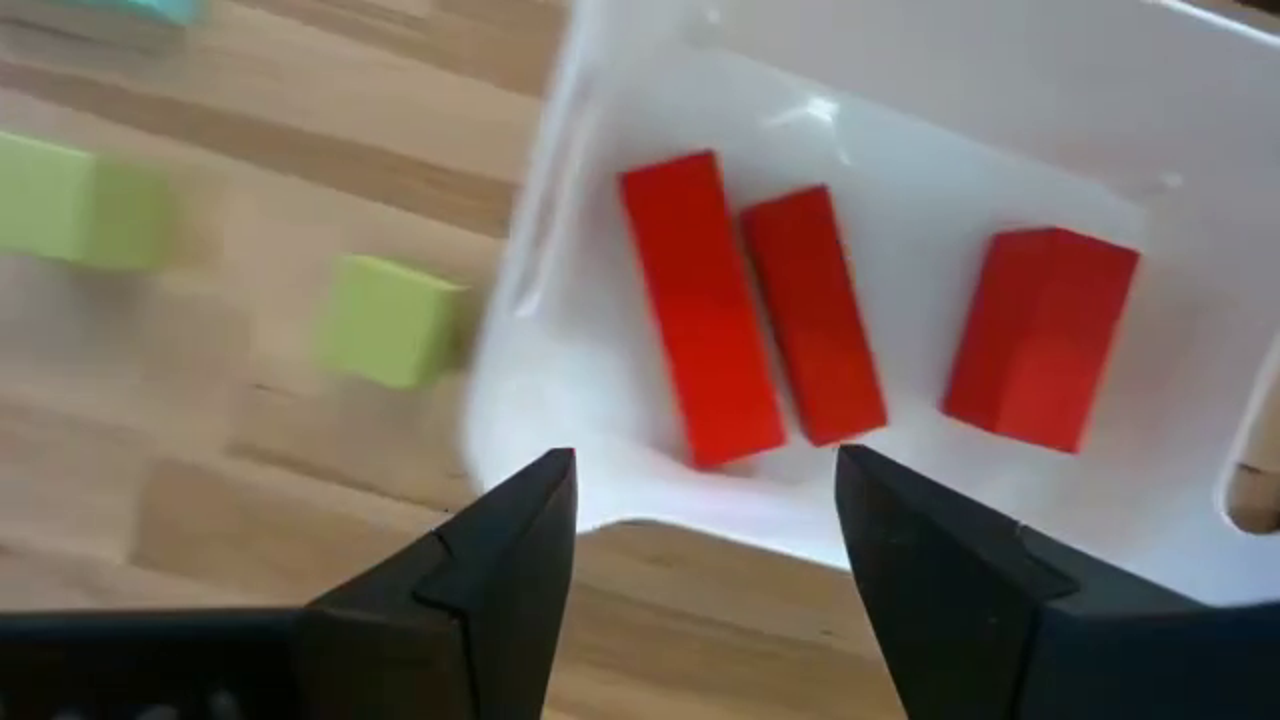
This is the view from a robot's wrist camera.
the red block near 1055,281 camera range: 19.1 cm
the red block near 1055,281 max extent: 6.2 cm
line length the red block near 1055,281 to the yellow-green block near 389,329: 19.4 cm
